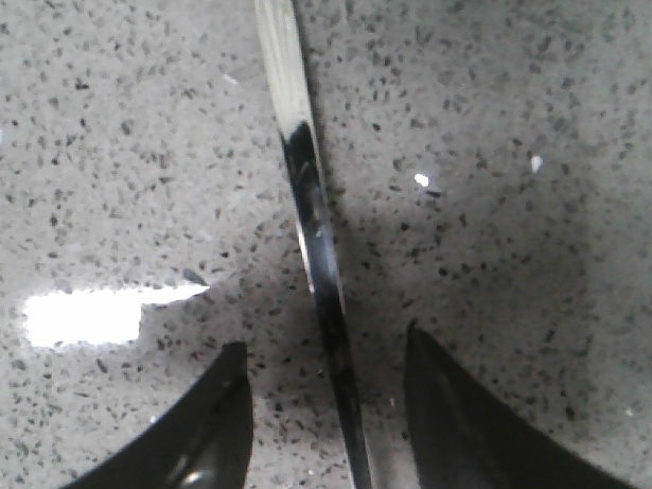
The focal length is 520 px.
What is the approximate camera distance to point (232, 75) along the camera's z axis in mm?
123

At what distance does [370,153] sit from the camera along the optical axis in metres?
0.12

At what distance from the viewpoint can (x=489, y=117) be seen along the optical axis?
0.407ft

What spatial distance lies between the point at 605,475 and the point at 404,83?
0.09 m

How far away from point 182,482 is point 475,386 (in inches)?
1.95

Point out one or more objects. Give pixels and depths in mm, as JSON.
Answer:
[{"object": "slim silver handle", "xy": [313, 257], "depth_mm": 128}]

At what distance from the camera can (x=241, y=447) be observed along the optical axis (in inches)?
3.85

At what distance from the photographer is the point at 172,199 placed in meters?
0.13

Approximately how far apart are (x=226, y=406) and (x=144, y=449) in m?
0.02

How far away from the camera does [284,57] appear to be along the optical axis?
12.1cm

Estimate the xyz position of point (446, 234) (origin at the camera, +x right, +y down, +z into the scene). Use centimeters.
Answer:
(3.0, -0.2, 12.8)

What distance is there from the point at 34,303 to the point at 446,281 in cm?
10.3

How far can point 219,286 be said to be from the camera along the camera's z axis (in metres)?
0.13

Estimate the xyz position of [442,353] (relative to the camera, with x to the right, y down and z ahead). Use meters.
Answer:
(0.023, 0.021, 0.103)

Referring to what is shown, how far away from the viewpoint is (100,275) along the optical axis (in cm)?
12.9
